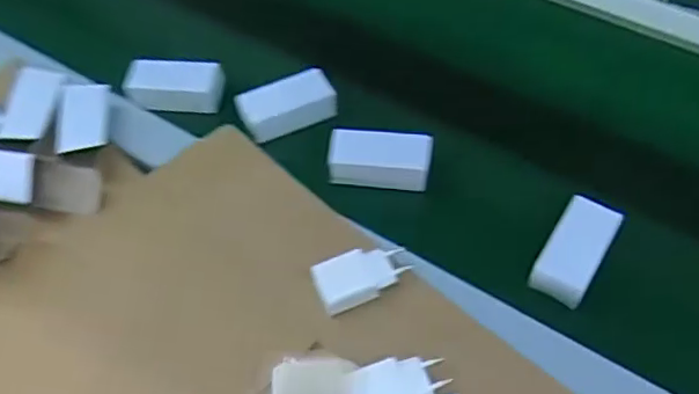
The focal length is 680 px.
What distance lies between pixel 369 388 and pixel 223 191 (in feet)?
0.798

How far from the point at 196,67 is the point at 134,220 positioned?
0.181 m

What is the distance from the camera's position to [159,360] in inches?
22.53

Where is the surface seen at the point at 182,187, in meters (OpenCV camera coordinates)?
(-0.157, -0.009, 0.636)

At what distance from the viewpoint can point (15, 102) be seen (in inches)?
26.04

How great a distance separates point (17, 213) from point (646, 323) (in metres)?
0.601

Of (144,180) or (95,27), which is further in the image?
(95,27)

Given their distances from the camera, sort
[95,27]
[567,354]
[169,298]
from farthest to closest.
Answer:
[95,27]
[169,298]
[567,354]

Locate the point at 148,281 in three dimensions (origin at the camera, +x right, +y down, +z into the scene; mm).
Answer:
(-180, 75, 606)

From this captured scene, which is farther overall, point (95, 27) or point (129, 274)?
point (95, 27)

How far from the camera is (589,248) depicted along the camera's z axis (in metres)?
0.572

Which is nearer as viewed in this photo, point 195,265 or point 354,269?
point 354,269

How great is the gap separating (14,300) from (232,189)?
210mm

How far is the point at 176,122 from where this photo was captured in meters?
0.712

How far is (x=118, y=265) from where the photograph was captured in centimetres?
60.6

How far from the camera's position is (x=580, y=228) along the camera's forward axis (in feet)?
1.895

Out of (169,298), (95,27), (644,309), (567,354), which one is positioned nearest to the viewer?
(567,354)

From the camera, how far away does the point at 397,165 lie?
628 millimetres

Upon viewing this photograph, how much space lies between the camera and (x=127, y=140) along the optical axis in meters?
0.693

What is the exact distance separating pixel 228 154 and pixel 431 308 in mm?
240

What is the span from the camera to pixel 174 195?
2.079 feet

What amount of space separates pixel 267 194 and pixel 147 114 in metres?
0.171

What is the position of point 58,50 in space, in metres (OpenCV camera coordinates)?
(-0.580, -0.292, 1.345)
